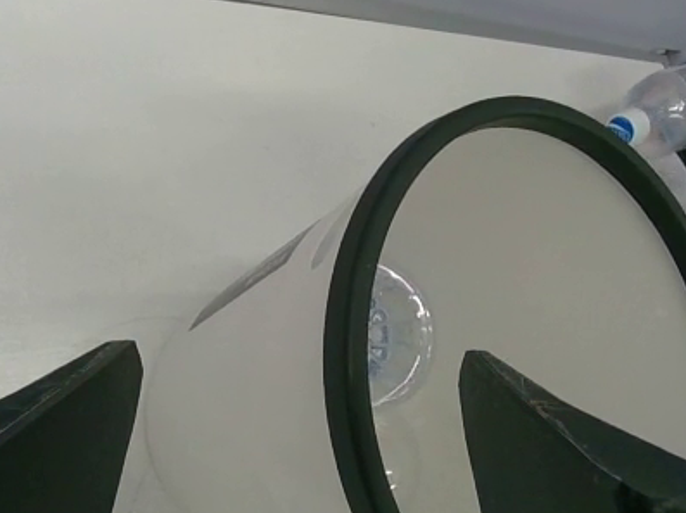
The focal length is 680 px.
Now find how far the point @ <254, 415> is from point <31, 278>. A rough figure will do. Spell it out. twenty centimetres
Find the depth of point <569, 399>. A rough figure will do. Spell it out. thirty centimetres
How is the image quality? Slightly soft and grainy, with muted lighting
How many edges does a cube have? A cube has twelve edges.
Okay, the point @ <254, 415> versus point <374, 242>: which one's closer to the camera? point <374, 242>
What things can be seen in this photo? There is a dark ring-shaped rim, a see-through curved surface, a bottle with a cap, a round clear object, two dark gripper fingers and a pale surface.
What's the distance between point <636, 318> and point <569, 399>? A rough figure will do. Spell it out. five centimetres
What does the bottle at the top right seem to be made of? It seems to be made of clear plastic.
